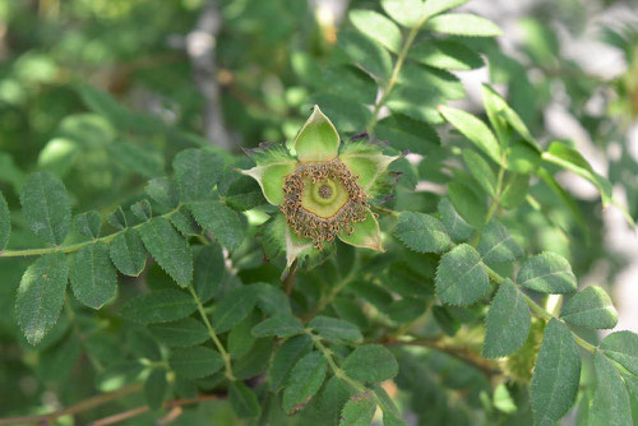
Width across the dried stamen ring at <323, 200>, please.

0.6 in

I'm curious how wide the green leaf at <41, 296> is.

0.3 in

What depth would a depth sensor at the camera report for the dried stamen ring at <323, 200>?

6.9 in

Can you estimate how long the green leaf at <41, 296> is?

0.6 in

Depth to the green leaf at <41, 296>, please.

6.5 in

